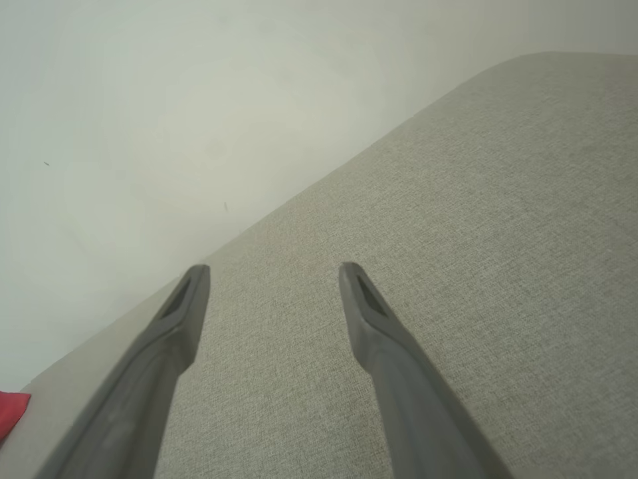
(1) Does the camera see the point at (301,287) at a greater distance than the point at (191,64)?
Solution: no
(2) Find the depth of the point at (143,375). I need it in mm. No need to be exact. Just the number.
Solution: 65
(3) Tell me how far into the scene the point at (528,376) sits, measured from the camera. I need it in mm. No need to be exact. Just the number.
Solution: 157
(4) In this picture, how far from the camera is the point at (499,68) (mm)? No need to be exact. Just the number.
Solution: 429
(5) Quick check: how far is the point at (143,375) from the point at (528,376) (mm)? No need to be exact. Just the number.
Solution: 170
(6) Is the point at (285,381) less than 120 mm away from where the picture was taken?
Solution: no
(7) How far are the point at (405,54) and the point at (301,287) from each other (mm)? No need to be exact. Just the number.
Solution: 451
